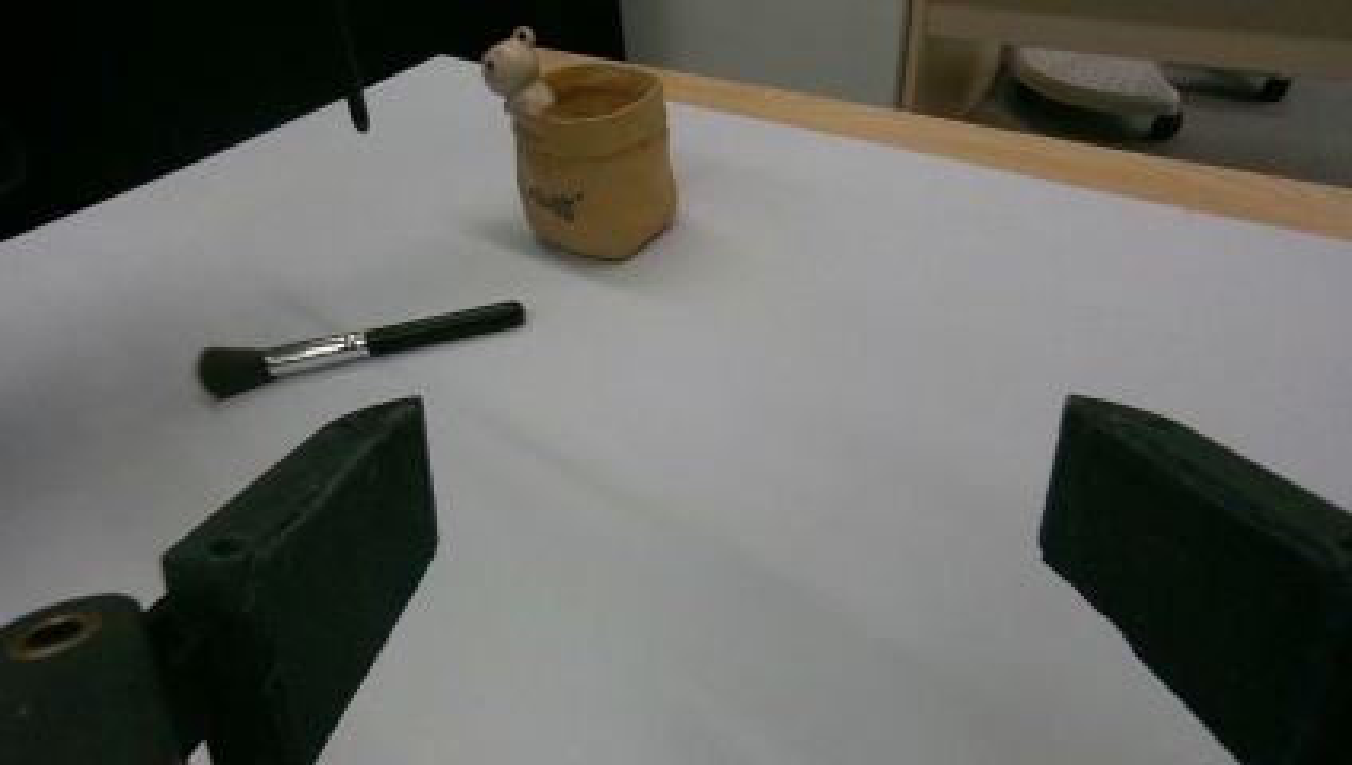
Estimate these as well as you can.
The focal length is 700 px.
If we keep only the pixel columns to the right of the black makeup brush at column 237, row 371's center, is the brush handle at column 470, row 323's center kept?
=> yes
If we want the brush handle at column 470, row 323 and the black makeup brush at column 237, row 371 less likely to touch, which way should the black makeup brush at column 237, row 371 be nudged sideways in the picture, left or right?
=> left
